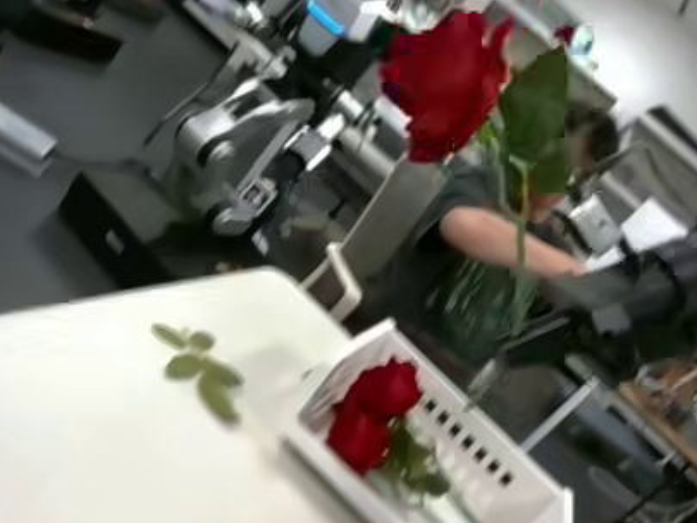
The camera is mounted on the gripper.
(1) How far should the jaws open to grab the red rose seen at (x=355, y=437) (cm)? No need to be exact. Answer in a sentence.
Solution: For the red rose seen at (x=355, y=437), the width is 7 centimeters.
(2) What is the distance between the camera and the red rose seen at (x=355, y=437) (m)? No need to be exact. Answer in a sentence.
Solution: From the viewpoint of this photo, the red rose seen at (x=355, y=437) is 0.77 meters away.
